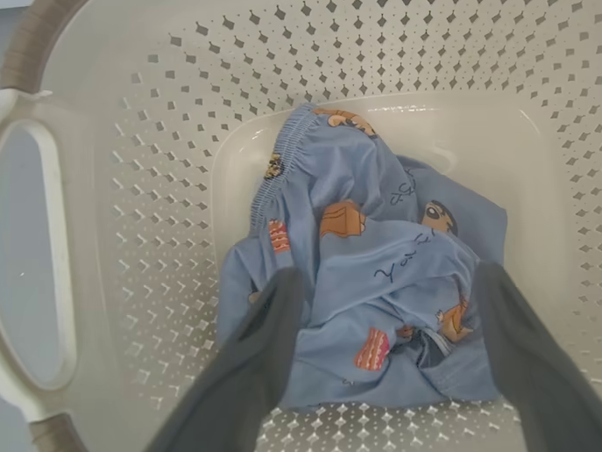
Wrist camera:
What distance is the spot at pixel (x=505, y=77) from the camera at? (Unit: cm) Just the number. 24.1
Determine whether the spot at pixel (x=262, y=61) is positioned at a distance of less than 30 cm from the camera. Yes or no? Yes.
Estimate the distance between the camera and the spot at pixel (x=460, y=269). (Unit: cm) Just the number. 20.6
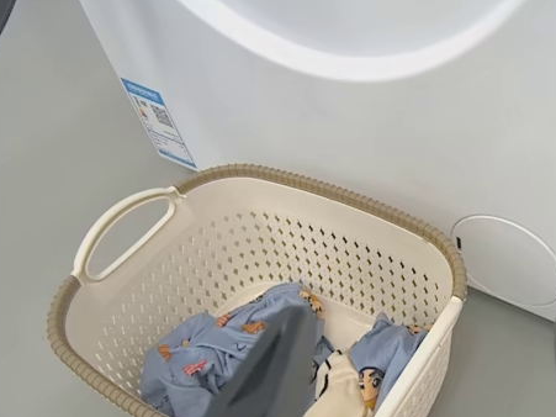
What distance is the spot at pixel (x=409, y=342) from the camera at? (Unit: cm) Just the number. 42.6
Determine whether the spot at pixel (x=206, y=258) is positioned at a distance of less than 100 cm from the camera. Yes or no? Yes.
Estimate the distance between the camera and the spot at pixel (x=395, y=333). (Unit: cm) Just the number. 44.3
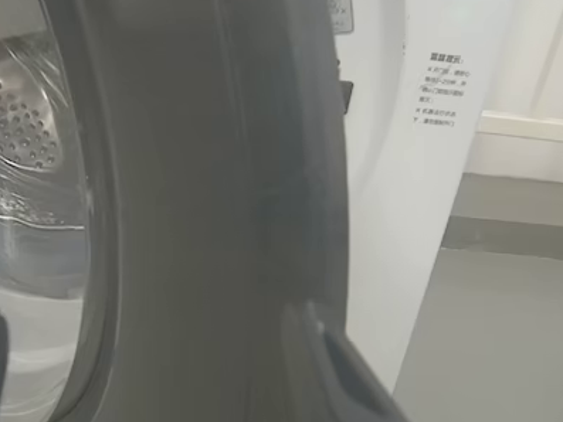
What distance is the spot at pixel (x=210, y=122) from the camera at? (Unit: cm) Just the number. 13.2
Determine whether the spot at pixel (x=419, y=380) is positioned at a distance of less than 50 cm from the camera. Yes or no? No.
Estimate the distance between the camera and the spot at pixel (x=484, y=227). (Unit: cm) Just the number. 138.3
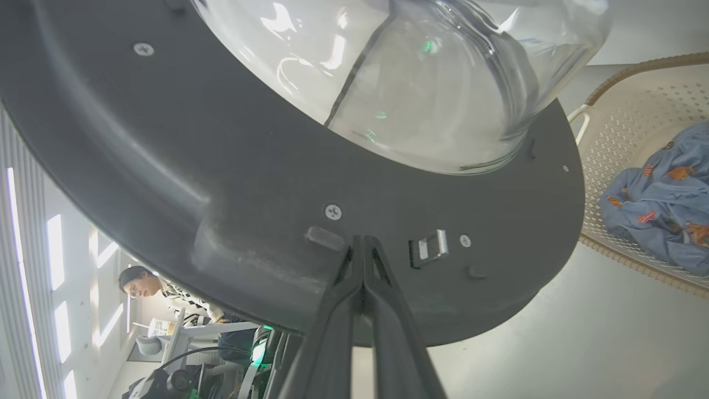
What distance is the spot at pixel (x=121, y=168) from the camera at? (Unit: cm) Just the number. 9.1
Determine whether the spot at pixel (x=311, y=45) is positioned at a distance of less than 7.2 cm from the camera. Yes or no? No.
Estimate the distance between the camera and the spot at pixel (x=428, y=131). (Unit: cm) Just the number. 15.5
